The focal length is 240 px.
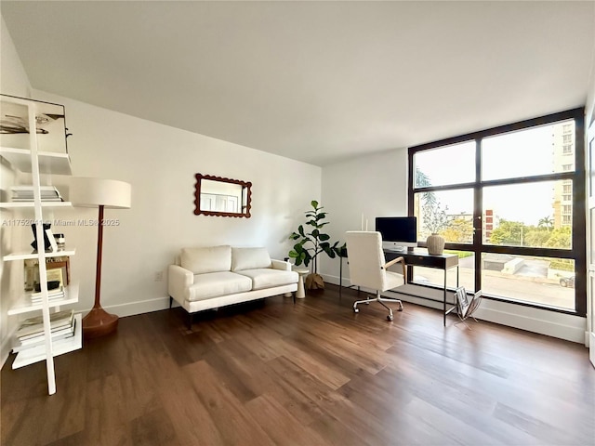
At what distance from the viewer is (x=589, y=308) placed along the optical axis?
7.27 feet

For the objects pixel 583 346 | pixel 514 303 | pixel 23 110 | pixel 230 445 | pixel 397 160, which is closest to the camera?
pixel 230 445

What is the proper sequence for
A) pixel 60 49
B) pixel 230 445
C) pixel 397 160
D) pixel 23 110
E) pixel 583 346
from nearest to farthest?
pixel 230 445
pixel 23 110
pixel 60 49
pixel 583 346
pixel 397 160

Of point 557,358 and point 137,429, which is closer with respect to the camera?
point 137,429

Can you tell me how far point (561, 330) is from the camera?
2.46 m

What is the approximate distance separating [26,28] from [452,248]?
4714 millimetres

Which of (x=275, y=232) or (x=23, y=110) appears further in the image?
(x=275, y=232)

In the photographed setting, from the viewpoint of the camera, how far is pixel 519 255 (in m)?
2.81

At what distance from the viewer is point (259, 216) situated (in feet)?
13.5

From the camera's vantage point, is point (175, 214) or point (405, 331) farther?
point (175, 214)

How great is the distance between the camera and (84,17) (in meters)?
1.51

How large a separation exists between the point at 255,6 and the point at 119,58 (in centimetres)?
125

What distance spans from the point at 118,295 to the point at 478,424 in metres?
3.45

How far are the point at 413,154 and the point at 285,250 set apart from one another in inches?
107

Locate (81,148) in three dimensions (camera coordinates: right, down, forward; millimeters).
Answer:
(-2362, -818, 2584)

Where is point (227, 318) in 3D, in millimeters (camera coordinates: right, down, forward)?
(-852, 1156, 2869)

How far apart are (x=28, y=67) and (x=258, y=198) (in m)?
2.79

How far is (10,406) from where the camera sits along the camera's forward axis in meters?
1.39

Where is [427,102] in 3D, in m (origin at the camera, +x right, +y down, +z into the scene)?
(1.32, -1.23, 2.42)

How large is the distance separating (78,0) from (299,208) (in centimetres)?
372

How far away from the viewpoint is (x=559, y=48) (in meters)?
1.67

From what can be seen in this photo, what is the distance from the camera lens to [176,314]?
2.92 meters

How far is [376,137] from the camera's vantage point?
3.39 meters
